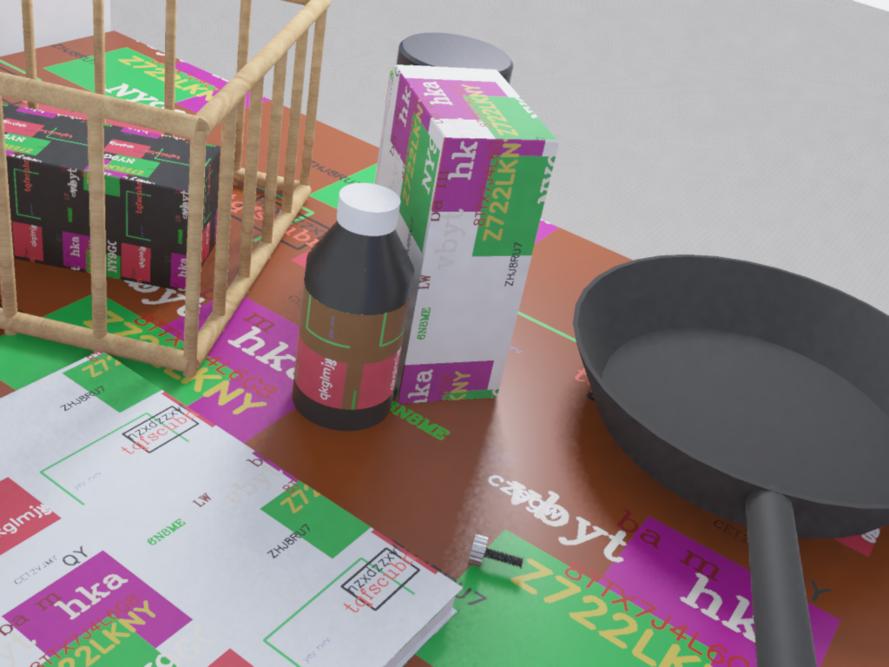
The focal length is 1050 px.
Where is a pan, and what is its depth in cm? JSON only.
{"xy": [747, 409], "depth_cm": 63.3}
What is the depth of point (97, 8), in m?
0.715
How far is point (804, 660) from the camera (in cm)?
39.0
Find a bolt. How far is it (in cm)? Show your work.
Pixel: (484, 551)
Opposite edges: (472, 549), (523, 562)
Span in the image = √((523 − 472)² + (562 − 549)²) = 53 px
Physical span ≈ 2.5 cm
Depth = focal length × physical span ÷ span in the image = 1050 × 2.5 ÷ 53 = 49.5 cm
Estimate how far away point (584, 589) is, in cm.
49.5
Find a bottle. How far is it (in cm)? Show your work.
Pixel: (353, 313)
Opposite edges: (333, 429), (373, 184)
Span in the image = √((373 − 333)² + (429 − 184)²) = 248 px
Physical span ≈ 13.3 cm
Depth = focal length × physical span ÷ span in the image = 1050 × 13.3 ÷ 248 = 56.3 cm
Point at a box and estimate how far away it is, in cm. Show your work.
Pixel: (463, 222)
Opposite edges: (434, 400), (481, 69)
Span in the image = √((481 − 434)² + (400 − 69)²) = 334 px
Physical span ≈ 18.5 cm
Depth = focal length × physical span ÷ span in the image = 1050 × 18.5 ÷ 334 = 58.2 cm
